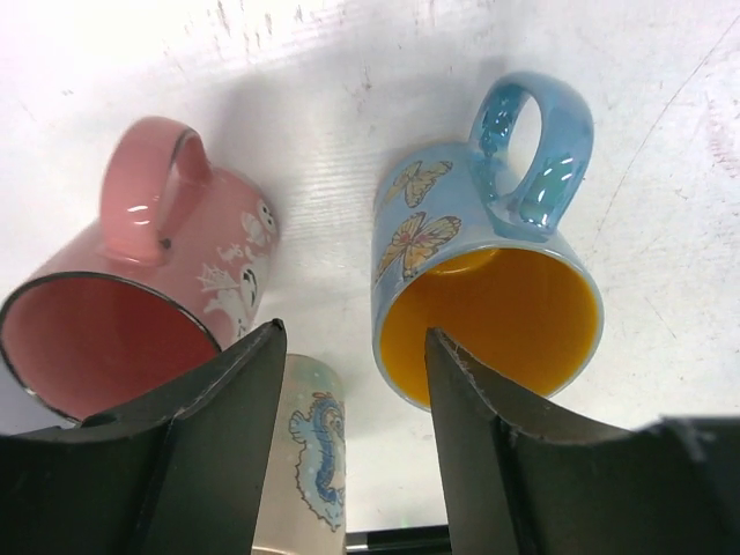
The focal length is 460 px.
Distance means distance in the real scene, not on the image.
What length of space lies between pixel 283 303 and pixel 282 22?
0.537 ft

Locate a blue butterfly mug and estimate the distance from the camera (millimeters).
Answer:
[487, 311], 238 millimeters

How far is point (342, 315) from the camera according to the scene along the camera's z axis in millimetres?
305

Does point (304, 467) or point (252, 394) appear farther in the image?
point (304, 467)

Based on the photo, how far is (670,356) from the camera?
0.322m

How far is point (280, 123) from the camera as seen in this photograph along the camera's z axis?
23.6cm

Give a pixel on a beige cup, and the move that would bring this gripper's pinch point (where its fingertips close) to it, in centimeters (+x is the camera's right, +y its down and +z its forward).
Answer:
[306, 451], offset (-3.0, 7.9, 11.0)

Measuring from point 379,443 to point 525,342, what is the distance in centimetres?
21.6

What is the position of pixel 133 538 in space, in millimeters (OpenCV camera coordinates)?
(-33, 36, 63)

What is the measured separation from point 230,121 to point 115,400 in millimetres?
146

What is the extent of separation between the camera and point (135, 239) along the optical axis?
5.99 inches

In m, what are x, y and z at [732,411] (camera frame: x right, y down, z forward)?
(0.286, 0.101, 0.353)

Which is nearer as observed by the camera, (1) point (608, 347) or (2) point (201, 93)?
(2) point (201, 93)

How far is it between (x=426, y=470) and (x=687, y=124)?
321 mm

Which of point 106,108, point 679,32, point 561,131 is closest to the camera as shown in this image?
point 561,131

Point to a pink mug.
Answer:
(139,289)

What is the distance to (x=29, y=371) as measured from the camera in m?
0.177

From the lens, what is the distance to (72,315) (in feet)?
0.574

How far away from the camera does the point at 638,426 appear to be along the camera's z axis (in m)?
0.364

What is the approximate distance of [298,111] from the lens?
0.233 metres
